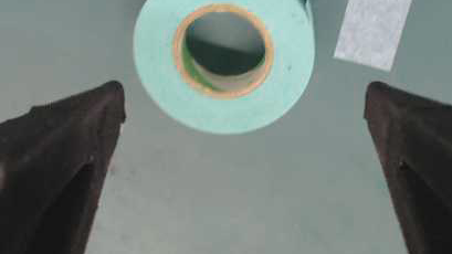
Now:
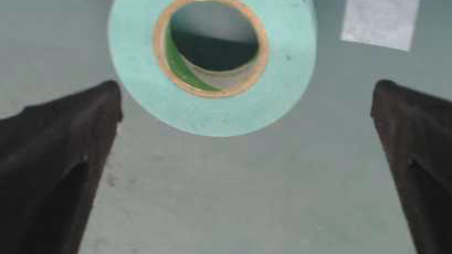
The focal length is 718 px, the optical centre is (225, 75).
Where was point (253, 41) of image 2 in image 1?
[259, 50]
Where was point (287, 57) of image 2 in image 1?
[288, 67]
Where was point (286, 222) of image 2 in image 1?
[270, 219]
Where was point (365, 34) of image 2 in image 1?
[354, 53]
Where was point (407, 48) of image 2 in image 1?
[389, 68]
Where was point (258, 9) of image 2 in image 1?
[268, 22]
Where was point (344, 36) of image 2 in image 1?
[336, 54]
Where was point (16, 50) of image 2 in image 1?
[43, 44]
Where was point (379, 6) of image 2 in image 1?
[369, 30]
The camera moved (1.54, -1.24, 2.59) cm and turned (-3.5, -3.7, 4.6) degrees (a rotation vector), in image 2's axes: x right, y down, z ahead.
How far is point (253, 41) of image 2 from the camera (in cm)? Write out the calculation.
In image 1: (259, 50)
Lens distortion: small
With the camera's turn undone = (259, 50) rotated by (3.5, 3.7, -4.6) degrees = (302, 1)
Shift in x = 302 − 253 = 49 px
Pixels from centre = 302 − 225 = 77 px
Depth = (focal length × move right − pixels from centre × move ahead) ÷ shift = (718 × 1.54 − 77 × 2.59) ÷ 49 = (1105.72 − 199.43) ÷ 49 = 906.29 ÷ 49 = 18.5 cm
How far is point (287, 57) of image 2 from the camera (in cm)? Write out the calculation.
In image 1: (288, 67)
Lens distortion: small
With the camera's turn undone = (288, 67) rotated by (3.5, 3.7, -4.6) degrees = (333, 16)
Shift in x = 333 − 287 = 46 px
Pixels from centre = 333 − 225 = 108 px
Depth = (focal length × move right − pixels from centre × move ahead) ÷ shift = (718 × 1.54 − 108 × 2.59) ÷ 46 = (1105.72 − 279.72) ÷ 46 = 826 ÷ 46 = 18.0 cm
